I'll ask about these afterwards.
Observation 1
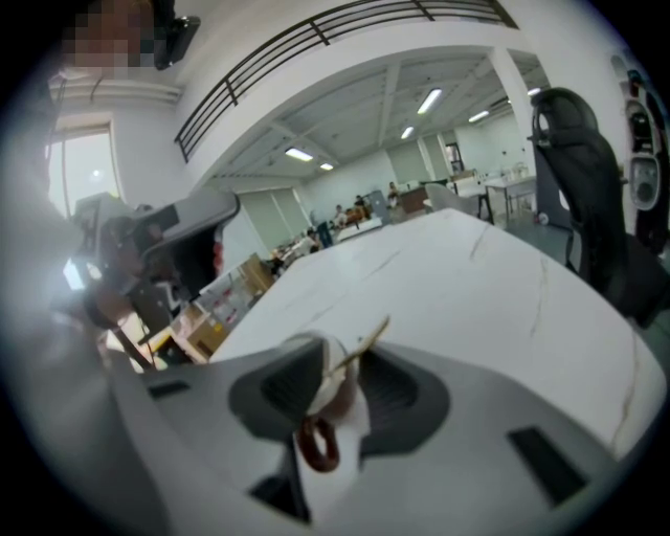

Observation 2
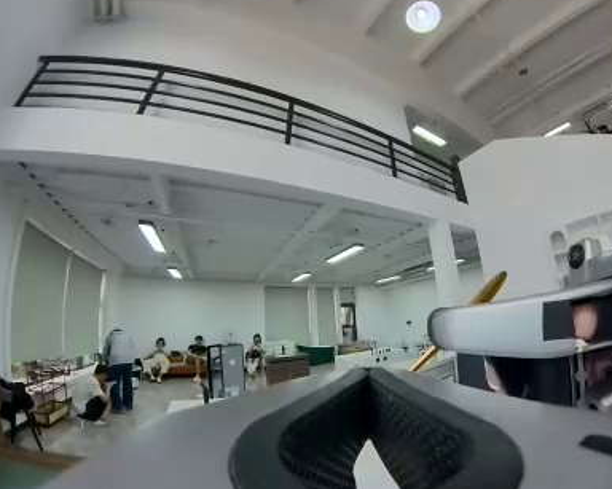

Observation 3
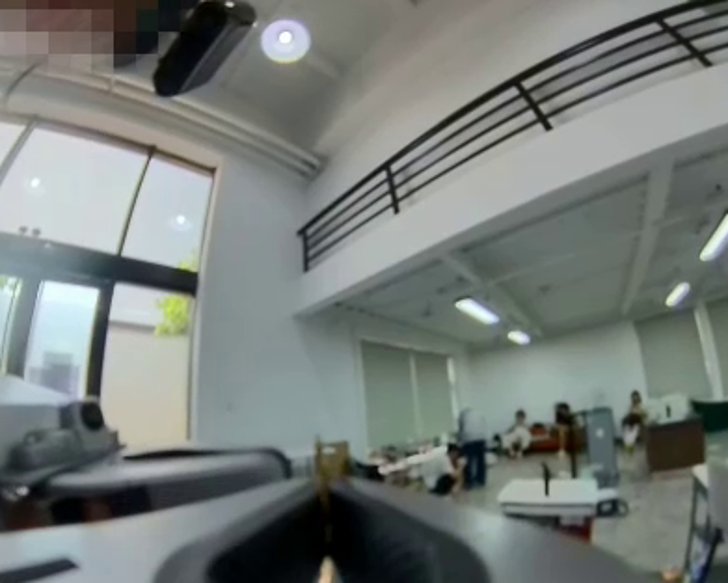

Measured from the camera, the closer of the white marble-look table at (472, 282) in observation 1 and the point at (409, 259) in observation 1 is the white marble-look table at (472, 282) in observation 1.
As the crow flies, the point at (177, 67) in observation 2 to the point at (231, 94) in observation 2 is 0.7 m.
